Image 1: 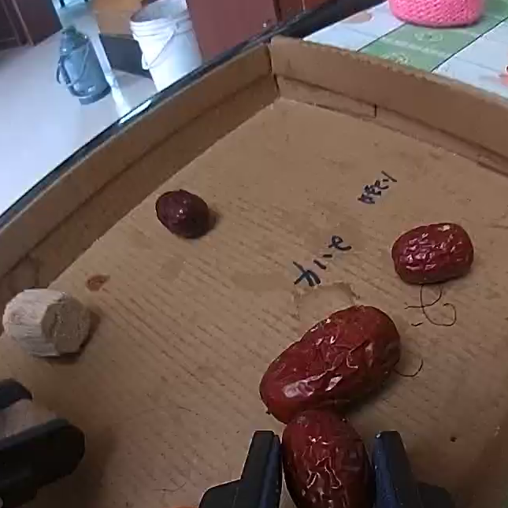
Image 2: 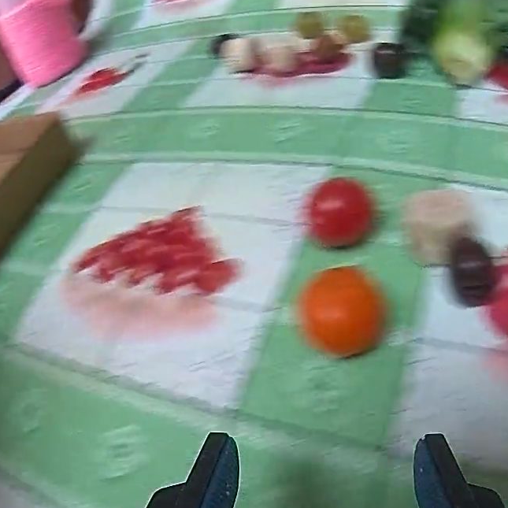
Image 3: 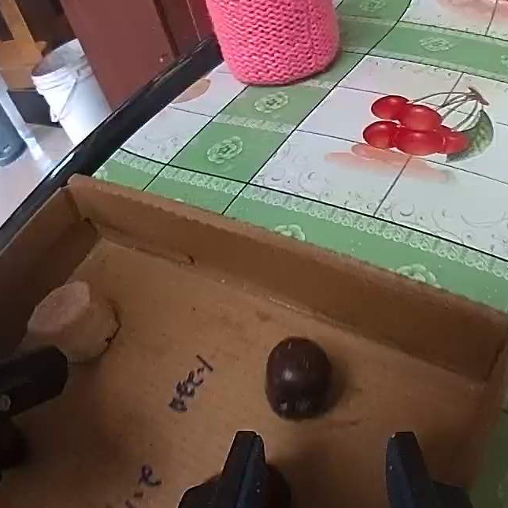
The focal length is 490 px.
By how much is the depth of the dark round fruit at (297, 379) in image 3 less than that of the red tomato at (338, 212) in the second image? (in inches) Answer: 1.8 inches
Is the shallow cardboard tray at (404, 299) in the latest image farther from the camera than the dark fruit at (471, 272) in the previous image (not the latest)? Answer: nope
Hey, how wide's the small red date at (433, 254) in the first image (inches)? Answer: roughly 1.2 inches
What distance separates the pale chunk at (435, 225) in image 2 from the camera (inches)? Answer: roughly 7.2 inches
